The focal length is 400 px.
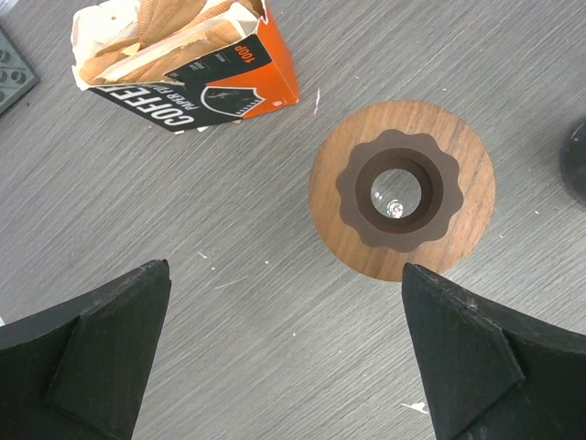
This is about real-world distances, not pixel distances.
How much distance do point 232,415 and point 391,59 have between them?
373 mm

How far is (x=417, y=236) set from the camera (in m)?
0.213

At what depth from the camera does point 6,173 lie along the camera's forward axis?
1.476 feet

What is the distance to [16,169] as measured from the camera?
44.7 cm

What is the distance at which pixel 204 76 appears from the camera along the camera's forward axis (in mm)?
286

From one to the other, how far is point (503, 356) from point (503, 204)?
296mm

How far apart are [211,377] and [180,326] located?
5.9 centimetres

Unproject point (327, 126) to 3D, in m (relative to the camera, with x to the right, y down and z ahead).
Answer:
(0.032, -0.088, 0.372)

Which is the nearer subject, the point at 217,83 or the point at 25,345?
the point at 25,345

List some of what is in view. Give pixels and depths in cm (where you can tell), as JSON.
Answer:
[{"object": "orange filter box", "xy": [196, 55], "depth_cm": 25.7}, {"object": "wooden ring", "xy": [402, 187]}]

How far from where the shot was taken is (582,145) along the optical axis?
12.50 inches

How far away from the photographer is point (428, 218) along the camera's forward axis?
0.214m

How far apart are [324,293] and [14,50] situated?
0.431 meters

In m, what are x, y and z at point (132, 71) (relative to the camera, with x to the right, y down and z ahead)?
(-0.108, -0.100, 0.266)

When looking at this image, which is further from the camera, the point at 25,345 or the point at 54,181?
the point at 54,181

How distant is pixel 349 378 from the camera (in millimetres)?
365

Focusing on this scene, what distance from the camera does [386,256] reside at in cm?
21.7
